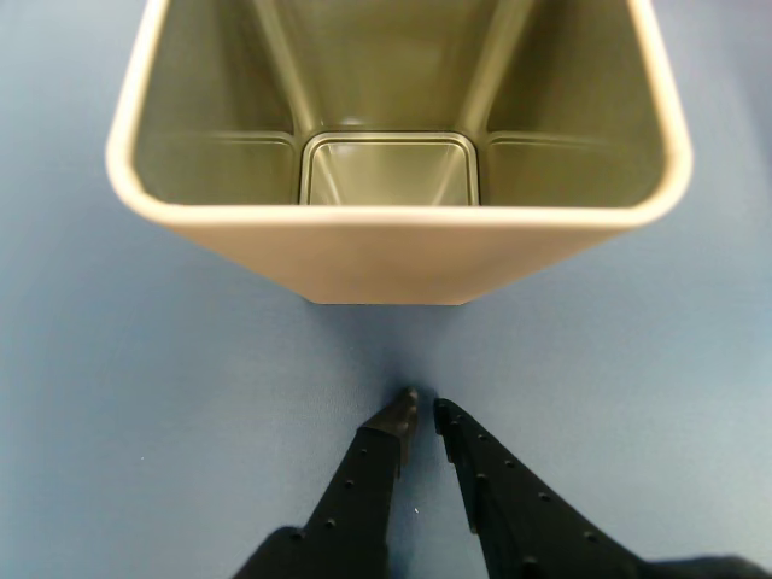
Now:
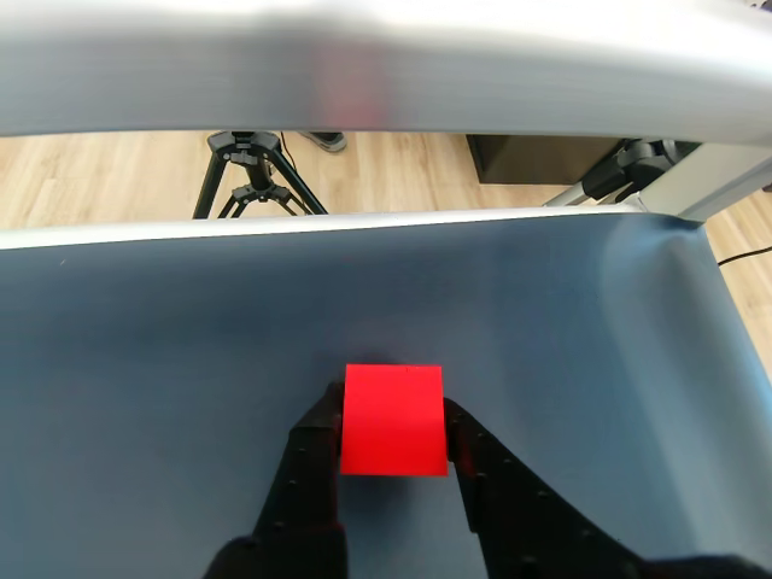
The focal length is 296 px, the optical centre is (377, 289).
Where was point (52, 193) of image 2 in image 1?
out of view
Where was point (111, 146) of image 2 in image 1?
out of view
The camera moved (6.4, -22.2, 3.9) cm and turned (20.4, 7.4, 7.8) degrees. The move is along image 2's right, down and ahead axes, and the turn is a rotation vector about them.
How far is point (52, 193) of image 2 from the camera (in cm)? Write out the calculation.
Same point in image 1: out of view, so can't triangulate
Depth by eye ~ 94.5 cm
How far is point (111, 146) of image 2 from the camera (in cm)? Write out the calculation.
Same point in image 1: out of view, so can't triangulate
Depth by eye ~ 101.7 cm
